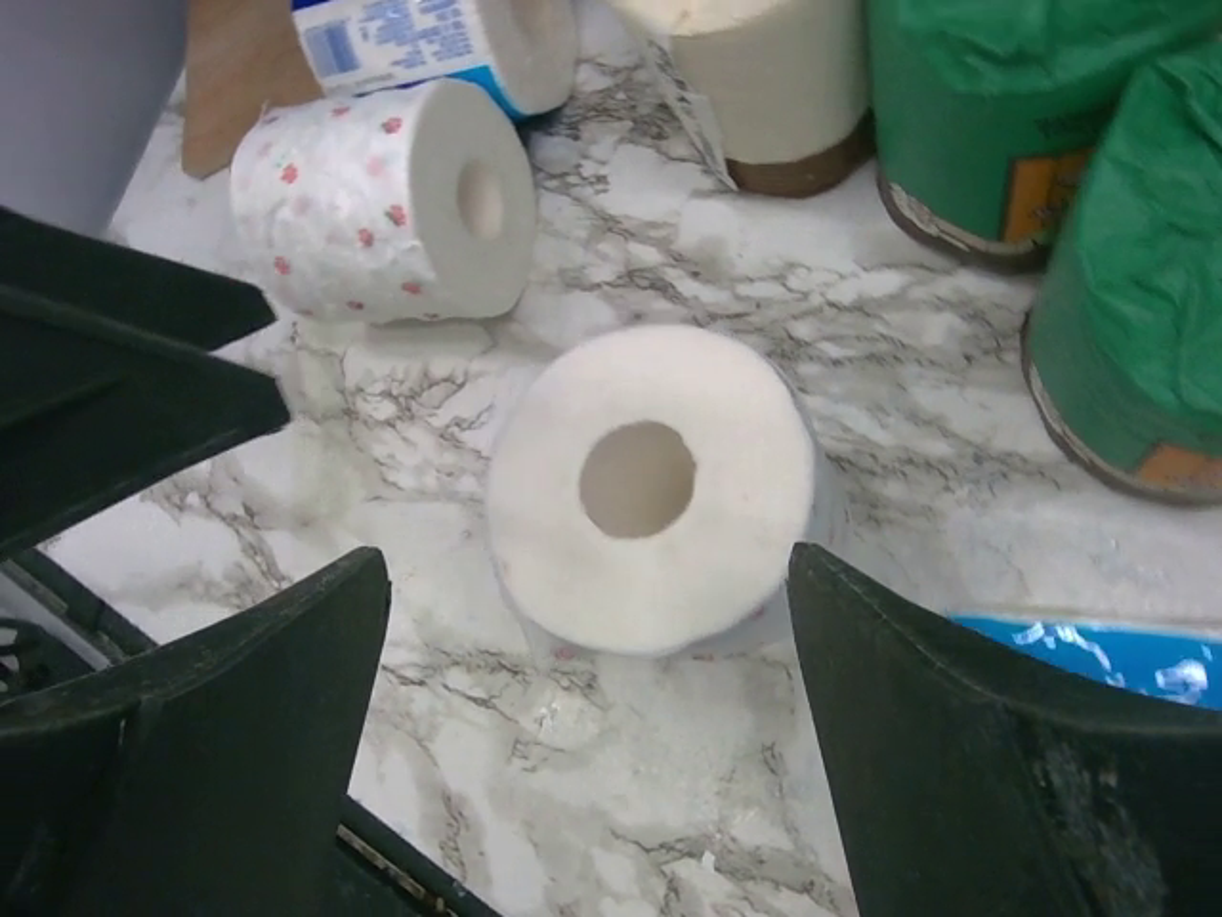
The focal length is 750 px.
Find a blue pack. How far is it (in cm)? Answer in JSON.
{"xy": [411, 37], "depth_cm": 36.3}
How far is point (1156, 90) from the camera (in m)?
0.197
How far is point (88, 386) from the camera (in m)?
0.153
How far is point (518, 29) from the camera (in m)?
0.377
